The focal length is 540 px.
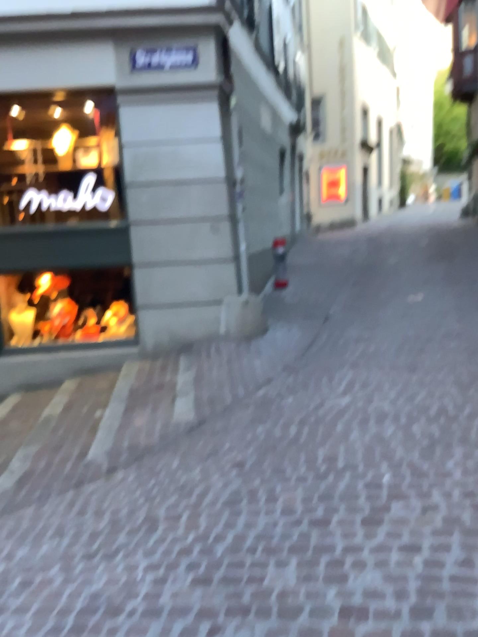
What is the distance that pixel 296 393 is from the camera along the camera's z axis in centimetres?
445

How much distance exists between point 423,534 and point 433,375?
2.21m

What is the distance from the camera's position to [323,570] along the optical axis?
2.15m

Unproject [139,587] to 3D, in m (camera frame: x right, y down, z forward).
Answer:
(-0.41, 1.16, 2.26)

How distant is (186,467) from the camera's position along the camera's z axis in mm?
3436

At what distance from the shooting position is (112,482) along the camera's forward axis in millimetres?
3432

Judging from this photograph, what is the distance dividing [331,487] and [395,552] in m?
0.65

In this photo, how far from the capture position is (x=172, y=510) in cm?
289

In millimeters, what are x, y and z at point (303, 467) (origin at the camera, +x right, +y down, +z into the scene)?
(383, 909, 3117)

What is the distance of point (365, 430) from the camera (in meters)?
3.51

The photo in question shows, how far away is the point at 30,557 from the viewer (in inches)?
106

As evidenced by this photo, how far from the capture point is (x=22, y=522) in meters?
3.12

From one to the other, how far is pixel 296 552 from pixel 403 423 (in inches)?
59.5

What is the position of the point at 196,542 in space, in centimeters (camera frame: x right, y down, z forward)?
(-19, 109, 253)

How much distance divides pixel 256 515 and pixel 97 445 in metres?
1.83

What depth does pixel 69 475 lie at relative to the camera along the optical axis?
3.69 metres
